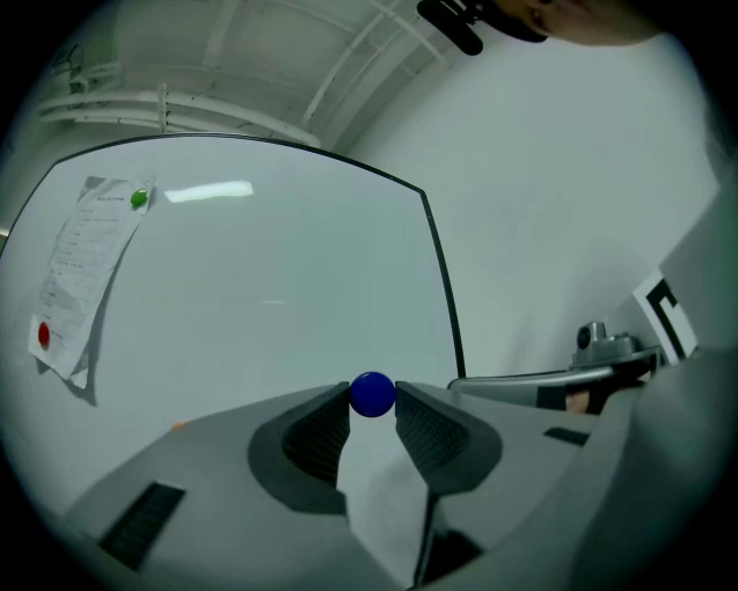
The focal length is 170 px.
ok so the point at 210,296 and the point at 464,216, which one is further away from the camera in this shot
Tell me briefly. Answer: Probably the point at 464,216.
What's nearer the camera in this picture, the point at 518,239 or the point at 217,367? Answer in a sentence. Answer: The point at 217,367 is closest.
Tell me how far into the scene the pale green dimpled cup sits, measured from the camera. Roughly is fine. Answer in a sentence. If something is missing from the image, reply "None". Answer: None
